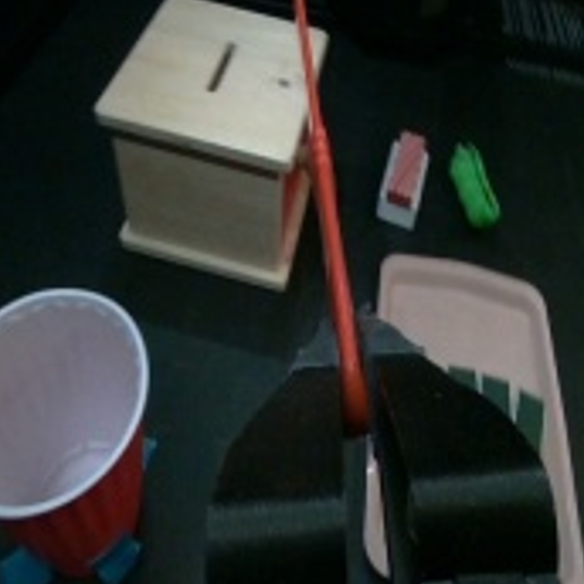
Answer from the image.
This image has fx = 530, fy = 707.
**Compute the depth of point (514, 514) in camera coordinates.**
Roughly 0.070 m from the viewpoint.

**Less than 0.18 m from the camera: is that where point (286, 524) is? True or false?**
true

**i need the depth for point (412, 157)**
Estimated at 0.533 m.

